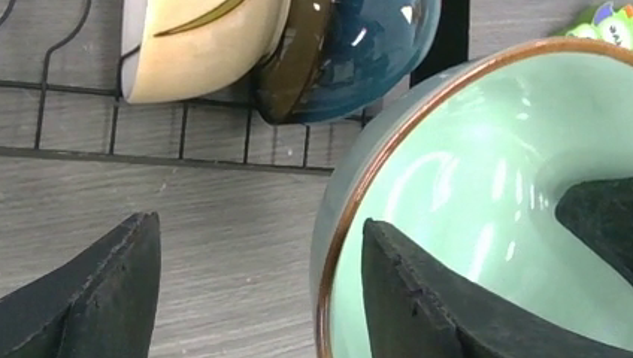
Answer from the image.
Q: depth check: the spot at pixel 345,17 vs the spot at pixel 172,324, which is farther
A: the spot at pixel 172,324
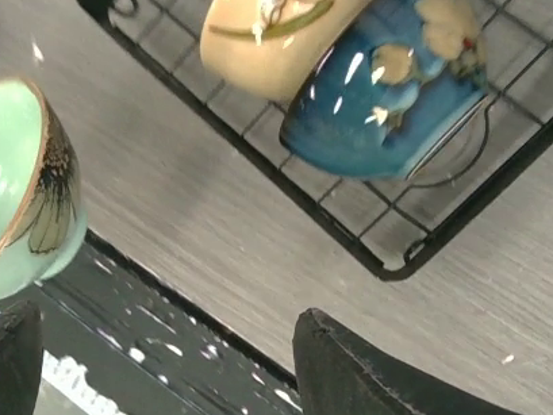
Q: depth check: the spot at pixel 285,50 vs the spot at pixel 361,223, which is farther
A: the spot at pixel 361,223
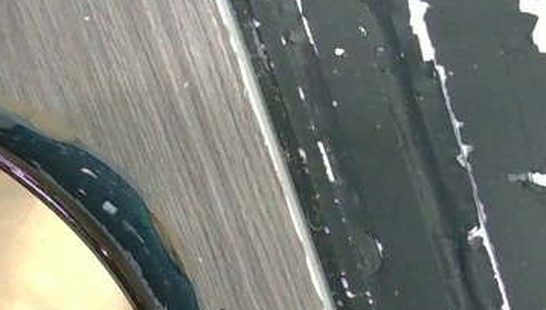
Q: depth check: the spot at pixel 490,284 vs the spot at pixel 16,268, which is farther
A: the spot at pixel 490,284
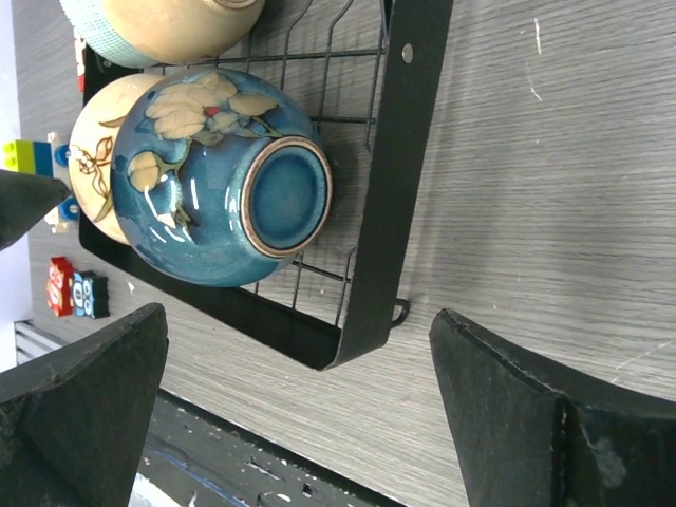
Q: depth check: the spot at pixel 1,193 vs the spot at pixel 605,452, which is farther
A: the spot at pixel 1,193
